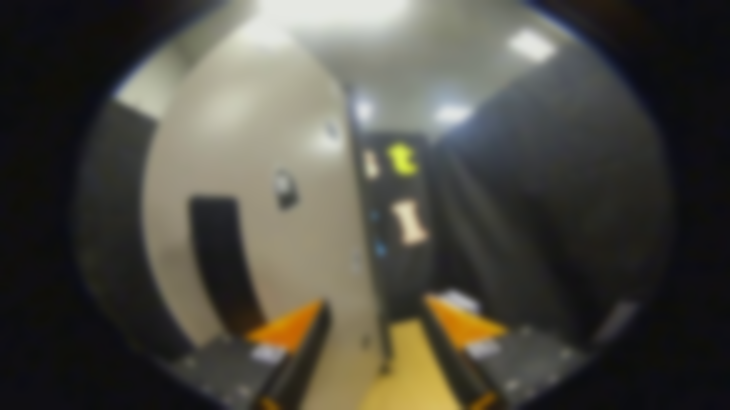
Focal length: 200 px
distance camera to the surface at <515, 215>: 0.8 metres.
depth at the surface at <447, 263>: 1.2 metres.
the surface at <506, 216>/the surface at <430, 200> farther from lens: The surface at <430, 200>.
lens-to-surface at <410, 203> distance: 1.4 metres.
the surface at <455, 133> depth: 1.3 metres.
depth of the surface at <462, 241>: 1.1 metres.
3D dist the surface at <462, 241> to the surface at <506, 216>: 0.4 metres.
